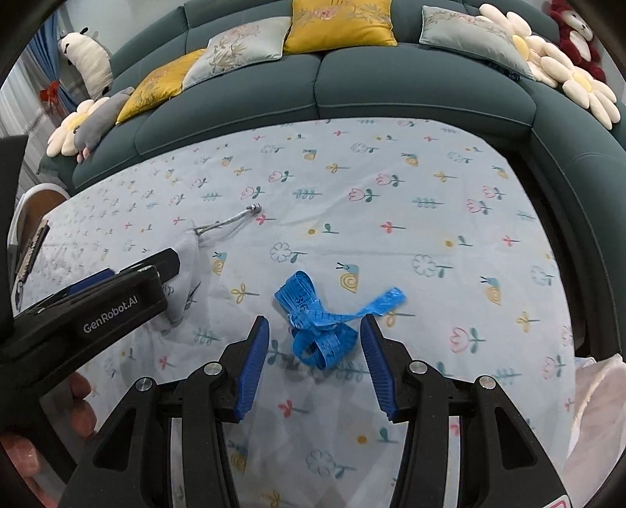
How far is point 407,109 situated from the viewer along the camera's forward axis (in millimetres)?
523

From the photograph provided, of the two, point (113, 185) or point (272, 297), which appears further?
point (113, 185)

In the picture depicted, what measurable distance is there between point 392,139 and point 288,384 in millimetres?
238

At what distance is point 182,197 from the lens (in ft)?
0.760

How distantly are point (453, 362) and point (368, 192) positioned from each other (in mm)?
139

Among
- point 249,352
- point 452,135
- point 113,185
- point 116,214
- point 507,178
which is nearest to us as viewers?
point 249,352

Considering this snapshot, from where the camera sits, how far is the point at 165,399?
2.51 inches

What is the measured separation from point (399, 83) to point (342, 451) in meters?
0.722

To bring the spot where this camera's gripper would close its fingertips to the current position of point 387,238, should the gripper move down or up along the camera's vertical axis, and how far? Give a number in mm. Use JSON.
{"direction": "up", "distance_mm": 53}

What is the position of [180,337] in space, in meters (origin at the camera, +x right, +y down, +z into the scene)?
(-0.097, 0.054, 0.149)

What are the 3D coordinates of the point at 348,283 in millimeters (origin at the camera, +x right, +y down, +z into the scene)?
(21, 13, 150)

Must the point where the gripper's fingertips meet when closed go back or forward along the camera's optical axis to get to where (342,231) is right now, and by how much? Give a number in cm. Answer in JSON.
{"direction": "forward", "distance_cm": 4.1}

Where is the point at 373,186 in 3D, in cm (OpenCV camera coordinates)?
(4.8, -6.3, 18.8)

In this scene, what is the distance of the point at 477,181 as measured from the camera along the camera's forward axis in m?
0.174

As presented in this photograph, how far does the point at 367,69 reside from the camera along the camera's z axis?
494 mm

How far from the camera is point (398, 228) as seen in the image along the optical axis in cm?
16.3

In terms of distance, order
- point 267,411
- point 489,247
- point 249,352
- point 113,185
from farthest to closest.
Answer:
1. point 113,185
2. point 489,247
3. point 267,411
4. point 249,352

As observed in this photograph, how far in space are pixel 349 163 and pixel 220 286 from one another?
15.2 centimetres

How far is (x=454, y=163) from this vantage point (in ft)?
0.618

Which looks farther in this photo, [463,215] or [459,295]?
[463,215]

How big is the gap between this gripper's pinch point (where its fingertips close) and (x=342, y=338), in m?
0.015

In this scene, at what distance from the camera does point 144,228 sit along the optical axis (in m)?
0.221

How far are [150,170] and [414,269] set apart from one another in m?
0.375

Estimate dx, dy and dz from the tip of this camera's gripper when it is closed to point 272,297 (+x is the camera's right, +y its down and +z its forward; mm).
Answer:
(-28, -14, 25)

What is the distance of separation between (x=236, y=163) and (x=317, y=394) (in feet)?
0.771

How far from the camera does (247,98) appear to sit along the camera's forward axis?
558 mm

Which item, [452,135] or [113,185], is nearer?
[452,135]
